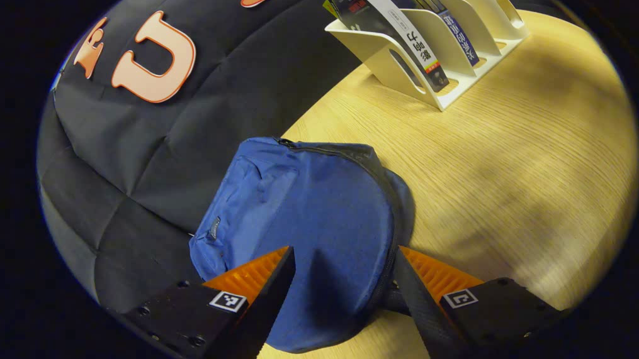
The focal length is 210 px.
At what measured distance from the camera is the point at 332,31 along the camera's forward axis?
284 millimetres

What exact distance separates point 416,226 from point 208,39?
695mm

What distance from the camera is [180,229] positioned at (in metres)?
0.613

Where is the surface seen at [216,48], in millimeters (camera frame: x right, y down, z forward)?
(-315, -419, 410)

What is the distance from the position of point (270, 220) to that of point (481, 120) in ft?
1.069

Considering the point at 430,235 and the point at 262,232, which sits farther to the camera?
the point at 262,232

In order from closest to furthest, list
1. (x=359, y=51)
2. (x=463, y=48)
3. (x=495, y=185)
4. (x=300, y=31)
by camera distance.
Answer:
(x=495, y=185) → (x=463, y=48) → (x=359, y=51) → (x=300, y=31)

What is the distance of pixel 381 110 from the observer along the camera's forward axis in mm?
353

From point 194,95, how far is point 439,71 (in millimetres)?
657

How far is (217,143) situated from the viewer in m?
0.647

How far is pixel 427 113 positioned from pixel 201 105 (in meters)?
0.635

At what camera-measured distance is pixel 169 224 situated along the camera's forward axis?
580 millimetres

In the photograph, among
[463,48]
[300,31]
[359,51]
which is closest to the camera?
[463,48]

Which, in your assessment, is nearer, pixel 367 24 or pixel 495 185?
pixel 495 185

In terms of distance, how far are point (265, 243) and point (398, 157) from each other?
225mm

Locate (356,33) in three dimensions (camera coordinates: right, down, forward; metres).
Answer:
(0.048, -0.235, 0.212)

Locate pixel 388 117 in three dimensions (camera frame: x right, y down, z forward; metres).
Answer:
(0.122, -0.125, 0.327)

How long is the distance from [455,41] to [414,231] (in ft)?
0.938

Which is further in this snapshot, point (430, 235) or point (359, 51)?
point (359, 51)

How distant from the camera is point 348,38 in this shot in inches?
10.27

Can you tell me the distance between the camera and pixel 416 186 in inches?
8.66

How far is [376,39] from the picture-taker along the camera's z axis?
0.190 metres

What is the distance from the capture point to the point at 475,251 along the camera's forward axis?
0.425 ft
